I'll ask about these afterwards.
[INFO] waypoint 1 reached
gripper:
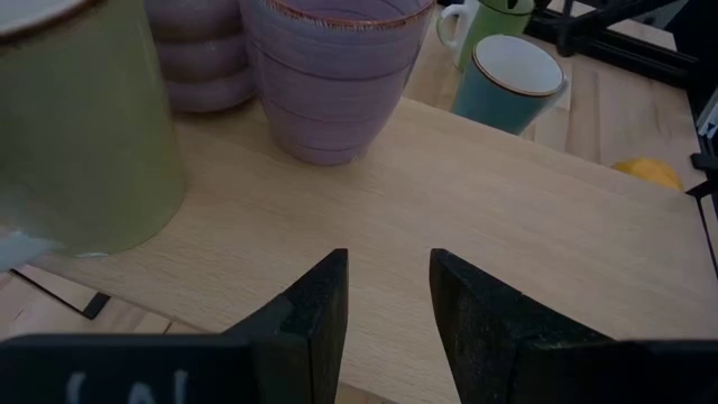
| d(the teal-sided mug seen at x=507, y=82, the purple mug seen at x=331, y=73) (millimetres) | 266 |
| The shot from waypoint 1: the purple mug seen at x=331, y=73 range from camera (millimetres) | 153 |
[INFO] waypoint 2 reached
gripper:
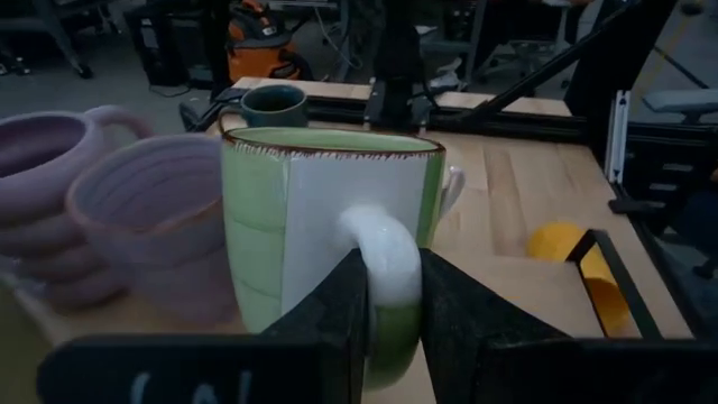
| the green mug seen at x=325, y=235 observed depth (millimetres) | 108 |
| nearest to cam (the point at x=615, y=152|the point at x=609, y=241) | point at x=609, y=241 |
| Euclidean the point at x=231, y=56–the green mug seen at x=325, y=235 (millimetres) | 3468 |
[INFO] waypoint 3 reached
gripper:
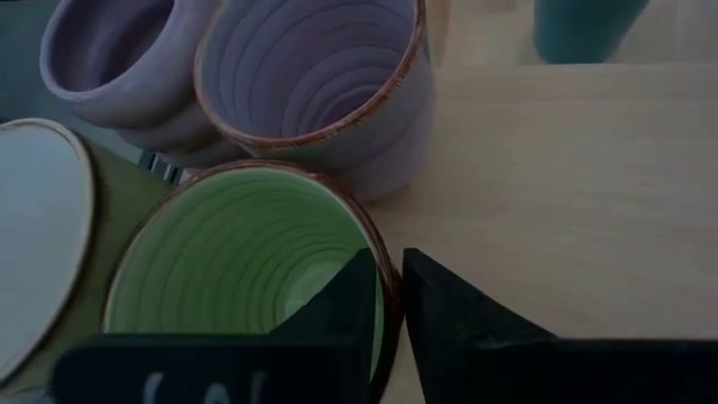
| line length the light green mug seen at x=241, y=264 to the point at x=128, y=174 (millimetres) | 54 |
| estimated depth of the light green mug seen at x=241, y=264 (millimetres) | 149 |
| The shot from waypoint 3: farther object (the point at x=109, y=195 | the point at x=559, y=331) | point at x=559, y=331 |
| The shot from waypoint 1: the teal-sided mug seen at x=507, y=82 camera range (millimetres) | 357 |
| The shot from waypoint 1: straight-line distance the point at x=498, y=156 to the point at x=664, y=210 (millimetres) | 123 |
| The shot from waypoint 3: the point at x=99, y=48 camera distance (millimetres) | 185 |
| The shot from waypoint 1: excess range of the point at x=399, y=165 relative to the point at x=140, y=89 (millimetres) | 112 |
